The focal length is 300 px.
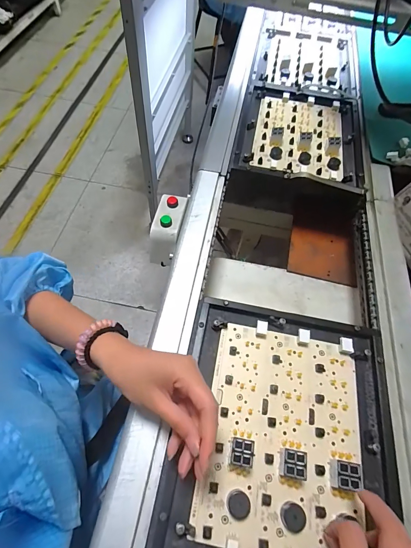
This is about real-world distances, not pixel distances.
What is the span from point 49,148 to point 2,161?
22.8 cm

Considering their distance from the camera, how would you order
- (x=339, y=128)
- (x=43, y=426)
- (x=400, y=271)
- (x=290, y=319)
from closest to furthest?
1. (x=43, y=426)
2. (x=290, y=319)
3. (x=400, y=271)
4. (x=339, y=128)

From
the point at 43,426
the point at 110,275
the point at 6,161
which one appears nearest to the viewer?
the point at 43,426

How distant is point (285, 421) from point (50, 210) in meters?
1.392

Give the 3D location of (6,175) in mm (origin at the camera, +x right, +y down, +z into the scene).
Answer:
(-978, -487, 1447)

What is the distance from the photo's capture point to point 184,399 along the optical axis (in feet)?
0.981

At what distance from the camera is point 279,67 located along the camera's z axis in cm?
67.9

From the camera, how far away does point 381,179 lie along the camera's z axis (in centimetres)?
51.8

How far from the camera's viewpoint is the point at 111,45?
6.682 ft

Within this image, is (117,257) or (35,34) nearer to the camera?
(117,257)

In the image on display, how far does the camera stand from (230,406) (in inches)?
13.38

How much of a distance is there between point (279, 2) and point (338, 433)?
75.6 cm

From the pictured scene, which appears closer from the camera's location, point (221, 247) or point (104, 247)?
point (221, 247)

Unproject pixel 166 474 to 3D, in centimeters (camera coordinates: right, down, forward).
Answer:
(-3.9, 20.2, 30.3)

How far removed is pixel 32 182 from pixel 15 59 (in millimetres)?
1203

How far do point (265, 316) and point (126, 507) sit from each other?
0.247 meters

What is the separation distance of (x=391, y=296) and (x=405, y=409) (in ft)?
0.473

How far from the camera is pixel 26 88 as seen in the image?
6.111ft

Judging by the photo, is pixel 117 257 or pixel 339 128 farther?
pixel 117 257

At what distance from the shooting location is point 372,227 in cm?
47.3

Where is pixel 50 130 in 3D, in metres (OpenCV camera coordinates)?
(-0.843, -0.783, 1.594)

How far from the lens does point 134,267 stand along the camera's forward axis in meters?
1.247

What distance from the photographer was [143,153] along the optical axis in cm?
107.4
